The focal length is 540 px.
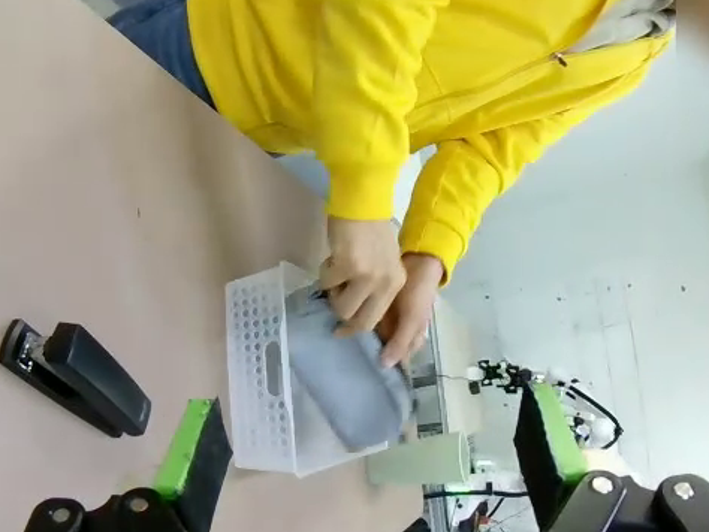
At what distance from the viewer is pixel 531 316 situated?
3.192 metres

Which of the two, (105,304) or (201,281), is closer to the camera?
(105,304)

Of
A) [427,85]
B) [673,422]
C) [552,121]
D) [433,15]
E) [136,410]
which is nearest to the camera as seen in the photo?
[136,410]

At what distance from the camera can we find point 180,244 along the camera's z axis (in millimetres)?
503

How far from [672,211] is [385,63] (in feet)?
10.821

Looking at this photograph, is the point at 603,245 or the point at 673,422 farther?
the point at 603,245

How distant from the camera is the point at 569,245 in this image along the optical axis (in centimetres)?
326.2

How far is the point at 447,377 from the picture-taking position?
1848 millimetres

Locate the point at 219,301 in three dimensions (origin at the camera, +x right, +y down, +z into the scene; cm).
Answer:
(-13.9, 3.7, 54.8)

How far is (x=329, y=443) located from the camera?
0.675 meters

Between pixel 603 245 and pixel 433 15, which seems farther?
pixel 603 245

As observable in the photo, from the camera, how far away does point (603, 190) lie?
3296 millimetres

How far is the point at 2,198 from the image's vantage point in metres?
0.311

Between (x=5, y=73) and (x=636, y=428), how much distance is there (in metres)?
3.238

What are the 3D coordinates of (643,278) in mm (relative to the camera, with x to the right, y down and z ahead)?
(1778, 94, 3021)

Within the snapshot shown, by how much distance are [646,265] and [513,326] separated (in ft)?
3.052

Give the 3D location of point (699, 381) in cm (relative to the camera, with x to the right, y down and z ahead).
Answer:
(202.1, 69.7, 269.6)

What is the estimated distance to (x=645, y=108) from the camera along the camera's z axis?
8.662 ft

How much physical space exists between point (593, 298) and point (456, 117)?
2.778 m

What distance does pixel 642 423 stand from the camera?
273.5 cm

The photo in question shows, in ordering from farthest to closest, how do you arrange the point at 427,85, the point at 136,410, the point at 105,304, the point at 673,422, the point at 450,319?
the point at 673,422 > the point at 450,319 > the point at 427,85 > the point at 105,304 > the point at 136,410

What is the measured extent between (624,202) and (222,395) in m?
3.333

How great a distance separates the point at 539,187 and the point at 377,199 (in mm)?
3060
